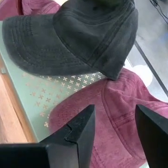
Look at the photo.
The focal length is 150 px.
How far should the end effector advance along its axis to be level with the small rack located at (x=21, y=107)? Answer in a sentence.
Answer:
The approach-axis offset between the TCP and the small rack located at (x=21, y=107) is 8.9 cm.
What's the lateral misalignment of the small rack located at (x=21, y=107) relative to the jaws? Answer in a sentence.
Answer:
The left/right displacement of the small rack located at (x=21, y=107) relative to the tool tip is 12.5 cm left.
